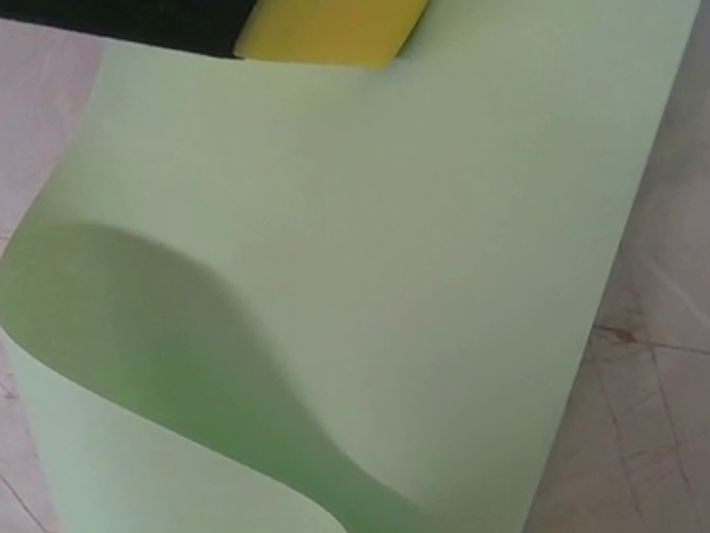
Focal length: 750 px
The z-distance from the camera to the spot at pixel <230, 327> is 12cm.
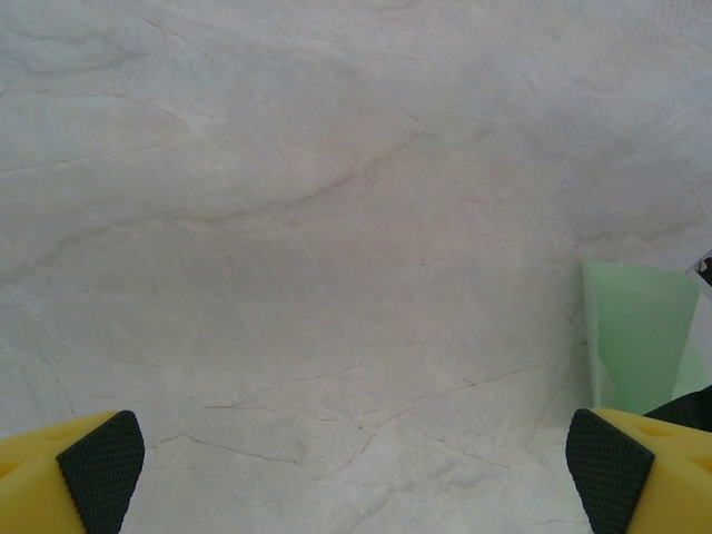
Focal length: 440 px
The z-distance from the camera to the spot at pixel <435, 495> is 24cm.
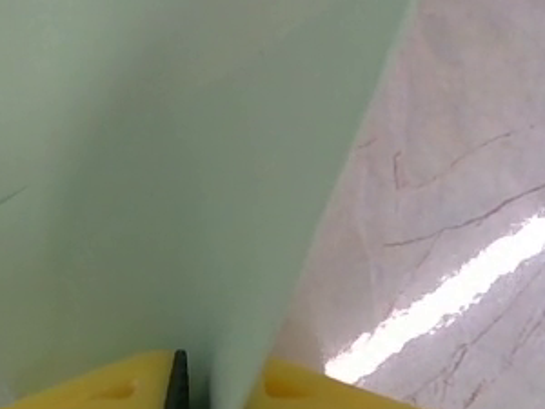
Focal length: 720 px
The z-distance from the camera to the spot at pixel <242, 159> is 10cm.
